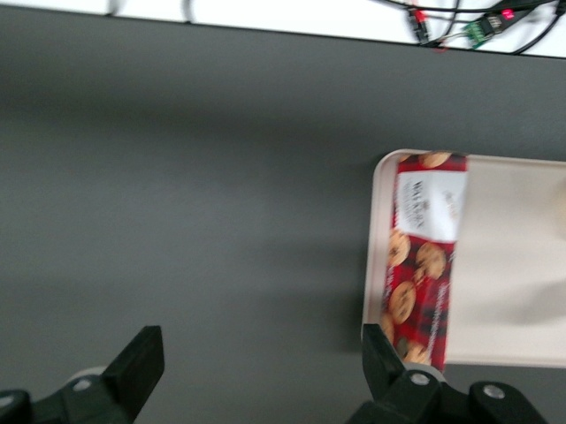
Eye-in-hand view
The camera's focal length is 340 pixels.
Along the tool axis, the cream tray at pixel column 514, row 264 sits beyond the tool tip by 27.6 centimeters.
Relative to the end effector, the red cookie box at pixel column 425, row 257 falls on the right.
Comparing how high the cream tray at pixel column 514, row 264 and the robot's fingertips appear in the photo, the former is higher.
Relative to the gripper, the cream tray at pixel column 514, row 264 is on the right.
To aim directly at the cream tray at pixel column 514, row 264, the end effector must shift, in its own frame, down.
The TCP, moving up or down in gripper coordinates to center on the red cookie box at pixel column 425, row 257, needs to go 2.7 centimeters down.
